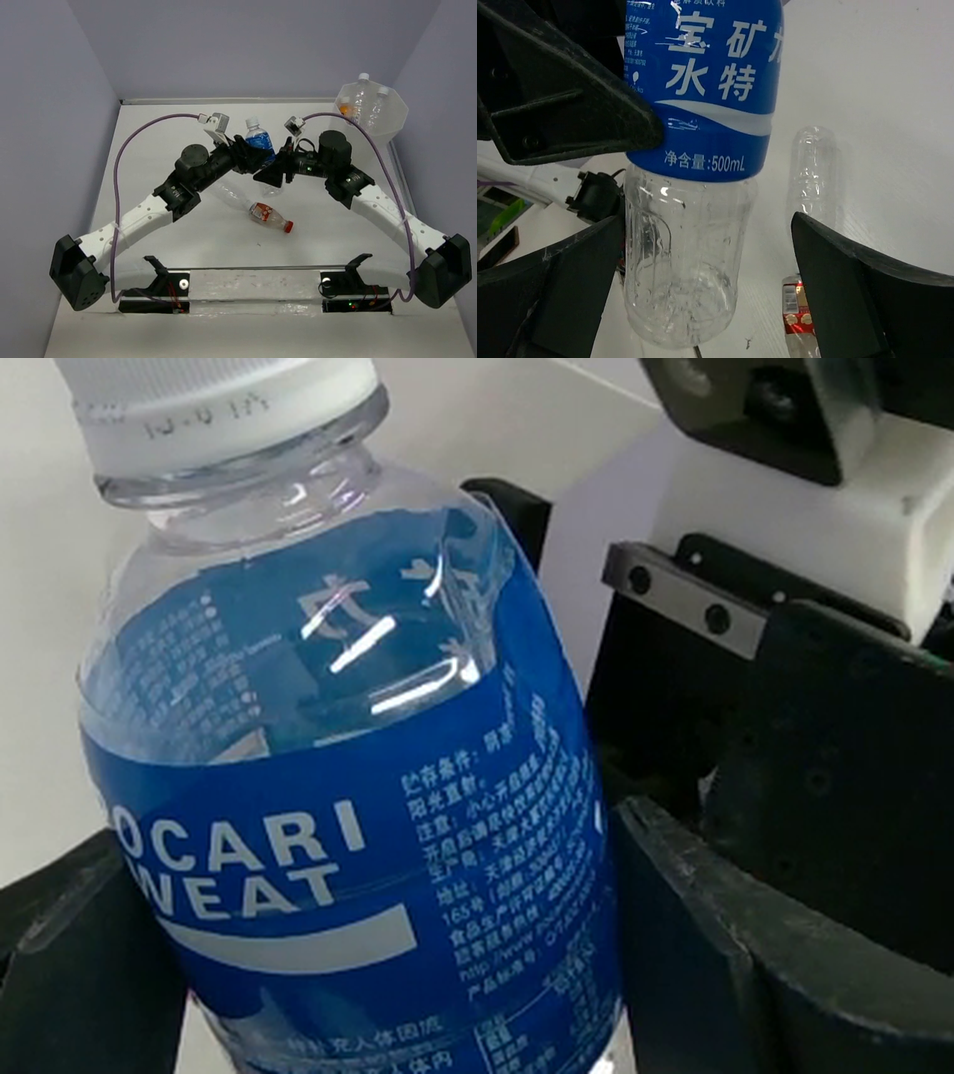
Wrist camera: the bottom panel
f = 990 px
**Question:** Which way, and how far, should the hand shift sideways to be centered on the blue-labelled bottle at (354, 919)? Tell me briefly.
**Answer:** Estimate: 0.4 cm to the left.

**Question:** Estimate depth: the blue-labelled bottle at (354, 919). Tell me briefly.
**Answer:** Looks like 10.1 cm.

